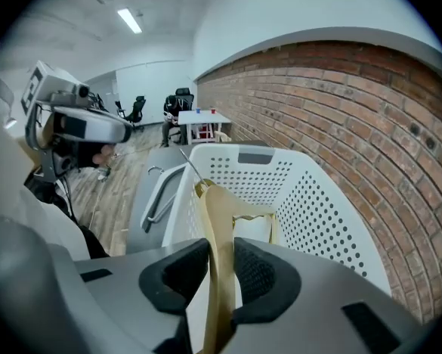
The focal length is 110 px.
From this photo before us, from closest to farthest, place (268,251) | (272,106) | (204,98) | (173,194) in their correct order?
(268,251), (173,194), (272,106), (204,98)

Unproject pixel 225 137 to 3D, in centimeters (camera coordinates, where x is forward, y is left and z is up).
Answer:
(103.3, -4.2, 36.3)

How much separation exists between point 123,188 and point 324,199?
6.360ft

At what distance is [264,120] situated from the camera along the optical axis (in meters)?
0.79

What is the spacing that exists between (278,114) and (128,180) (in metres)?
1.98

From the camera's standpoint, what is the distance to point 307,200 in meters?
0.21

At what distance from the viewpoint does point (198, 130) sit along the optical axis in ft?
4.34

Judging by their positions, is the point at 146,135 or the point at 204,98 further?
the point at 146,135

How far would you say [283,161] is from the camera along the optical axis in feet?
0.80

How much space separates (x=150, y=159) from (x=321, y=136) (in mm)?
867

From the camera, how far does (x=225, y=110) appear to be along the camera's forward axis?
1434 mm

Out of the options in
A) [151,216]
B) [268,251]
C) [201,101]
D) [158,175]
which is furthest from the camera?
[201,101]

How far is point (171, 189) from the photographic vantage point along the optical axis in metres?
0.40

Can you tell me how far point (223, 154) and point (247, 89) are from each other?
3.404 feet

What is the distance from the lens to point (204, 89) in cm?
231.6

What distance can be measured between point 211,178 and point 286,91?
0.72 meters

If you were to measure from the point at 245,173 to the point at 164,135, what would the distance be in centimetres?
243.3

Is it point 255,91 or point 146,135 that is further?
point 146,135

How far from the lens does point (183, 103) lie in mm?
2174

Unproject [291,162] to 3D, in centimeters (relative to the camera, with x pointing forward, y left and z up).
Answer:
(24.4, -16.8, 3.6)

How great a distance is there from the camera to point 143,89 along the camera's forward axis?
2.67 meters

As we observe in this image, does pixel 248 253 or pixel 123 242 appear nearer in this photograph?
pixel 248 253

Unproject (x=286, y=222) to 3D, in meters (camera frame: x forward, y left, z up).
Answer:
(0.274, -0.179, -0.125)
